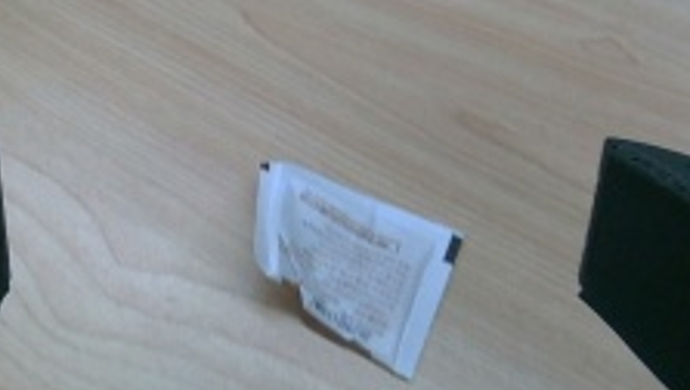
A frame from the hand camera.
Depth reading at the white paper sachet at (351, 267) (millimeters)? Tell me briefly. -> About 210 millimeters from the camera.
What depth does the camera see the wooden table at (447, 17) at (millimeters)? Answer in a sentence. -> I'd say 269 millimeters.
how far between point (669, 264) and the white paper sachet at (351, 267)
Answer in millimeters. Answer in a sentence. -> It's about 132 millimeters.
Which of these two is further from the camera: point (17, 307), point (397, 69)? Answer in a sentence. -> That's point (397, 69).
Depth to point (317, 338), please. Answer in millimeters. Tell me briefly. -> Estimated at 207 millimeters.
